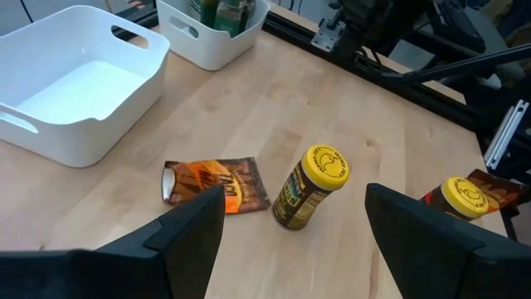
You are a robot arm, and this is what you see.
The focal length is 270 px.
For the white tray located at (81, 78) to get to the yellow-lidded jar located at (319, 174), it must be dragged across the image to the right.
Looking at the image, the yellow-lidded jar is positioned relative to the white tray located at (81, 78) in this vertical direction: down.
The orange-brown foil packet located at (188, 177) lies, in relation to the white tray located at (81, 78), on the right side of it in the image.
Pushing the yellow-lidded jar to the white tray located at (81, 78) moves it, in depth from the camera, farther
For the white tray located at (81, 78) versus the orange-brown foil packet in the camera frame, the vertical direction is up.
